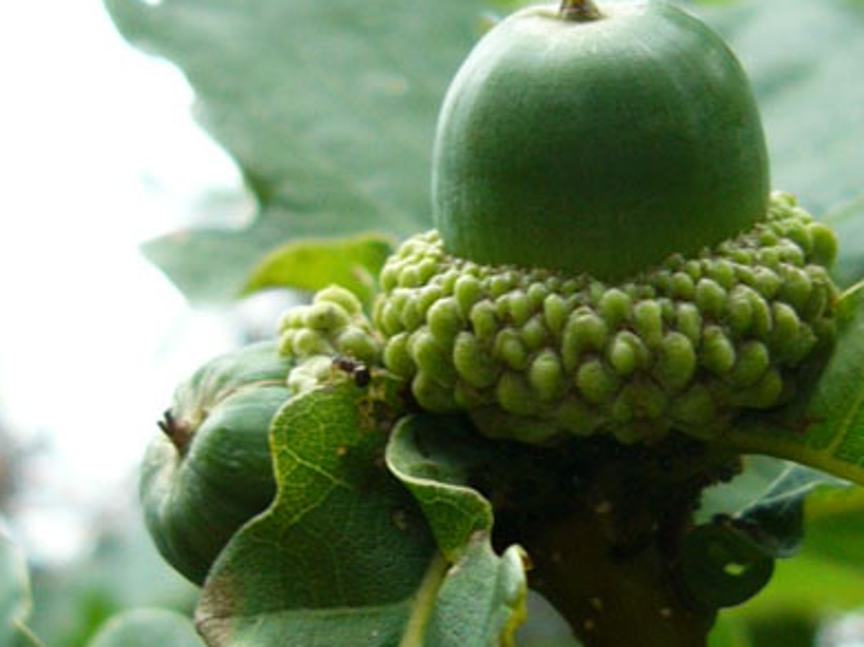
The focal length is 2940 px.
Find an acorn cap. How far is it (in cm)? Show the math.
Pixel: (610, 333)
Endpoints: (382, 353), (831, 315)
Size in pixels = √((831 - 382)² + (353 - 315)²) = 451 px
True size ≈ 1.9 cm
Distance = focal length × true size / size in pixels = 2940 × 1.9 / 451 = 12.4 cm
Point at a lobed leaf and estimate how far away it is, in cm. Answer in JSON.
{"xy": [428, 18], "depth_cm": 18.6}
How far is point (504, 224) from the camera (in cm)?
12.7
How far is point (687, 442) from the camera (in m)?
0.130
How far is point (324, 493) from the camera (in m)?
0.124
